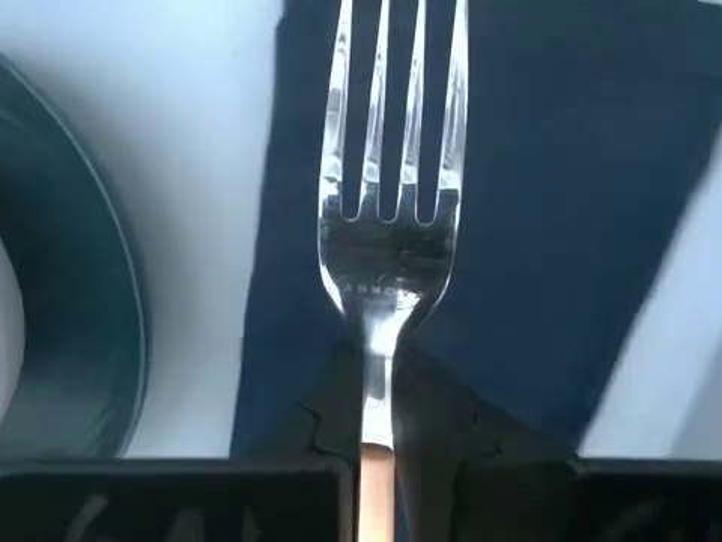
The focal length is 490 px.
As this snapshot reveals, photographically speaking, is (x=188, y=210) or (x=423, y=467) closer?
(x=423, y=467)

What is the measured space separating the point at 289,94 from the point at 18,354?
0.422ft

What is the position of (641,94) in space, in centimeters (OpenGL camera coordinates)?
(7.9, 5.0, -14.3)

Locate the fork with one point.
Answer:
[387,264]

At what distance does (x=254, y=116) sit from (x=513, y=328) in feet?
0.36

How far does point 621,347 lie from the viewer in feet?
0.53

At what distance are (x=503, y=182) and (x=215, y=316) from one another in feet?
0.36

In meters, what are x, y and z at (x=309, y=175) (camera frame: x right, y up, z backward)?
(-0.017, 0.031, -0.161)

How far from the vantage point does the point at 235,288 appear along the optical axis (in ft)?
0.58

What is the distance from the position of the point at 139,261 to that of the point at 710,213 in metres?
0.19

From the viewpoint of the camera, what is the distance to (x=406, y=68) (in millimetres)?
146

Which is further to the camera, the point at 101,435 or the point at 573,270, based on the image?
the point at 101,435

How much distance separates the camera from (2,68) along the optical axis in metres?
0.16

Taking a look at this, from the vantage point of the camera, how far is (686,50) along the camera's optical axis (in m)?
0.14

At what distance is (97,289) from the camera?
0.18 m

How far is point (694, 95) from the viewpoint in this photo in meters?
0.14

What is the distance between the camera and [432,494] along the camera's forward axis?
7.1 cm

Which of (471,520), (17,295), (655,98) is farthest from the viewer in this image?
(17,295)
